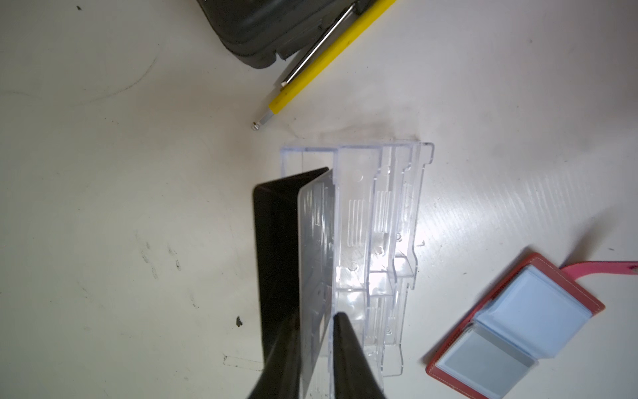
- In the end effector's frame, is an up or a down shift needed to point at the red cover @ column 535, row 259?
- Down
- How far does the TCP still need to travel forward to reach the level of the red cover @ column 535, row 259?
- 98 mm
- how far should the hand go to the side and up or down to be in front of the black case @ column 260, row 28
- Left 29 mm; up 109 mm
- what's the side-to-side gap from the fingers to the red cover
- Right 202 mm
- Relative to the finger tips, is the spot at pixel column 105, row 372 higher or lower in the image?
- Lower
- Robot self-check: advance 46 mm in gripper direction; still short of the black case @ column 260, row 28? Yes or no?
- Yes
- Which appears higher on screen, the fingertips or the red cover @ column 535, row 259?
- The red cover @ column 535, row 259
